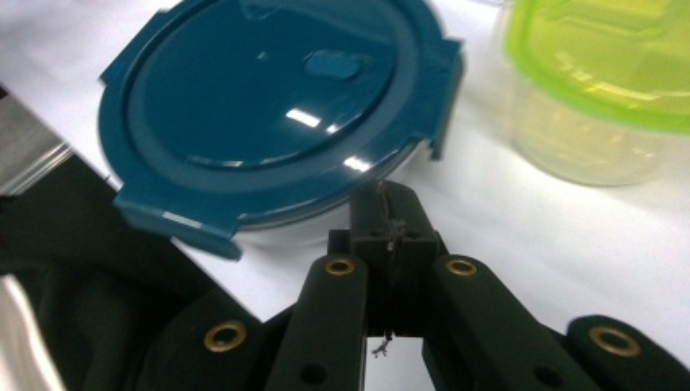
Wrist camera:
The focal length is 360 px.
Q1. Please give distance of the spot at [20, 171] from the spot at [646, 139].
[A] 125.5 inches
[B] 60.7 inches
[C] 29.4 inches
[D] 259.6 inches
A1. B

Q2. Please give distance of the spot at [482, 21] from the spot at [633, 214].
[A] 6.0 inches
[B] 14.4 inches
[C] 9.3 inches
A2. A

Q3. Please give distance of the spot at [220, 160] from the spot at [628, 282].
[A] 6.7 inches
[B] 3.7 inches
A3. A

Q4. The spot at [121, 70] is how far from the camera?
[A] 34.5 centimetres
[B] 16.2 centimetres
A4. B

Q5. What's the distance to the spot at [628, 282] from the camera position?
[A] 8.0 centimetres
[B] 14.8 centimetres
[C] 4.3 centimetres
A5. B

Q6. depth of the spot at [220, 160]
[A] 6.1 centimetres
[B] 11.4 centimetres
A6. B

